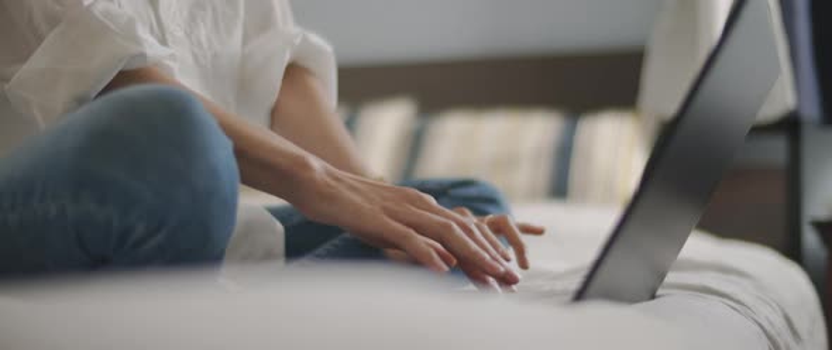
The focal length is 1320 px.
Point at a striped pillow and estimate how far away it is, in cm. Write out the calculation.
Pixel: (498, 150)
Endpoints: (416, 144), (567, 155)
Apparent span = sqrt((567 - 416)**2 + (155 - 144)**2) = 151 px
Actual span ~ 43.0 cm
Depth = focal length * actual span / apparent span = 1320 * 43.0 / 151 = 375.9 cm
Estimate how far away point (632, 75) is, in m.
3.99
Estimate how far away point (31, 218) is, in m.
1.18
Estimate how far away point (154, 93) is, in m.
1.19
